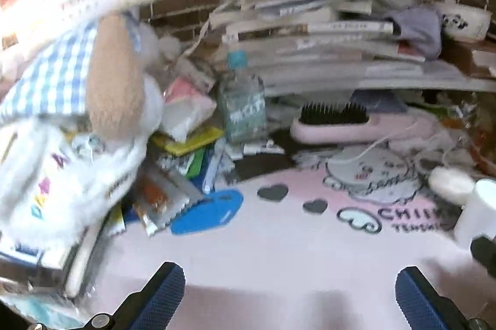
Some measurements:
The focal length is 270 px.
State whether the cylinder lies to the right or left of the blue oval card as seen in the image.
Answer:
Right
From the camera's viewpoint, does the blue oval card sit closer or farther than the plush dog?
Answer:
Farther
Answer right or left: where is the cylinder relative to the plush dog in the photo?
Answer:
Right
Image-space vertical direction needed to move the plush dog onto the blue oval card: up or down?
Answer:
Down
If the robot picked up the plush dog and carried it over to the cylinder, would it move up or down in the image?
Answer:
Down
